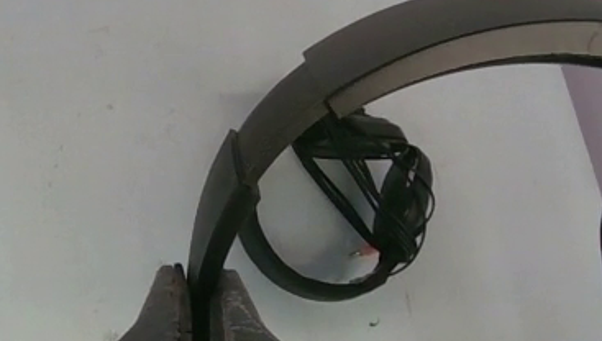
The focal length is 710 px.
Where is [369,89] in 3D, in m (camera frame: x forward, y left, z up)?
(0.112, -0.010, 0.012)

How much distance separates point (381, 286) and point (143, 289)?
230 millimetres

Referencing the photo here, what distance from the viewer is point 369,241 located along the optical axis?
632 mm

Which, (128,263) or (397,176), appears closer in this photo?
(128,263)

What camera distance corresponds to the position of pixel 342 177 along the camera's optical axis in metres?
0.665

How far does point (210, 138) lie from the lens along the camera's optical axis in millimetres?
609

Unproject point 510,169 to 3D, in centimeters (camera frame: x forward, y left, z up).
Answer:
(79.5, -22.3, 0.0)

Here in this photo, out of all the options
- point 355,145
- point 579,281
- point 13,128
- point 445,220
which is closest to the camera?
point 13,128

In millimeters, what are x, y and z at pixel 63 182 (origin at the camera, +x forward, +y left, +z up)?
(524, 183, -9)

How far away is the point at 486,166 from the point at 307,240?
251 mm

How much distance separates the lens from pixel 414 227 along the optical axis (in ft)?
2.017

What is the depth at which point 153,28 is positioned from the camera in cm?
61.6

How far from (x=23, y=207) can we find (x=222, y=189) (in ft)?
1.394

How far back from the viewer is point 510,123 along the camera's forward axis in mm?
822

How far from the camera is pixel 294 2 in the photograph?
28.15 inches

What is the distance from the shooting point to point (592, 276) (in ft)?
2.646

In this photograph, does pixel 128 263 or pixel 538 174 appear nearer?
pixel 128 263

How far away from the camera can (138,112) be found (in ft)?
1.902

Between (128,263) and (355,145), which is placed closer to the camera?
(128,263)

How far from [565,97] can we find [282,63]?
1.287 feet

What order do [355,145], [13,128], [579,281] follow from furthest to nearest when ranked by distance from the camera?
[579,281]
[355,145]
[13,128]

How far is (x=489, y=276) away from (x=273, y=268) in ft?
0.867
